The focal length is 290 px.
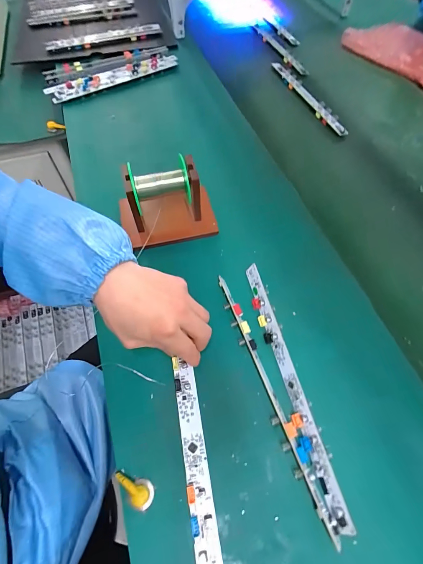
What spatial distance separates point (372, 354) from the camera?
346 millimetres

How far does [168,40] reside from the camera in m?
0.72

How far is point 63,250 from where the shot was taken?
10.01 inches

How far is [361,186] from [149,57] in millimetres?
575

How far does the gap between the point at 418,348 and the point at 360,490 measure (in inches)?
6.89

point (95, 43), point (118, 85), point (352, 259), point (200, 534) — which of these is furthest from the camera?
point (95, 43)

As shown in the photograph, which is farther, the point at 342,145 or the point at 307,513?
the point at 342,145

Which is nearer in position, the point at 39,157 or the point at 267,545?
the point at 267,545

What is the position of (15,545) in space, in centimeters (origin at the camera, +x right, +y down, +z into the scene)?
(-22.8, 30.6, 33.8)

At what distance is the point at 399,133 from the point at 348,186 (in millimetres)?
180

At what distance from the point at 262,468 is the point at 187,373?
12.1 centimetres

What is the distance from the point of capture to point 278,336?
1.149ft

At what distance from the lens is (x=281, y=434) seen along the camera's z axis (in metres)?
0.30

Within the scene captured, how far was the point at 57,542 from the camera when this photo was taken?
360 mm

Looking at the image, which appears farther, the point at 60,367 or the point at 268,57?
the point at 268,57

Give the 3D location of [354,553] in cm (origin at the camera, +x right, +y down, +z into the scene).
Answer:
(12.9, 24.5, 26.3)

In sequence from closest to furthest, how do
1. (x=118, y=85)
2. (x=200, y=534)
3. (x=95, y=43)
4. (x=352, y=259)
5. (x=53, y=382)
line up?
1. (x=200, y=534)
2. (x=352, y=259)
3. (x=53, y=382)
4. (x=118, y=85)
5. (x=95, y=43)

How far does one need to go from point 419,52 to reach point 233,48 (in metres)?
0.44

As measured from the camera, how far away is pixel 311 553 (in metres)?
0.26

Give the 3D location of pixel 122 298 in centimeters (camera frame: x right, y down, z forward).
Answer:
(-8.0, 1.5, 26.0)

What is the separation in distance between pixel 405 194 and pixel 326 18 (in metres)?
0.68

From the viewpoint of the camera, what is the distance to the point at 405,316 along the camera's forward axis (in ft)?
1.22

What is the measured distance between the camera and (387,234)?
0.45 m
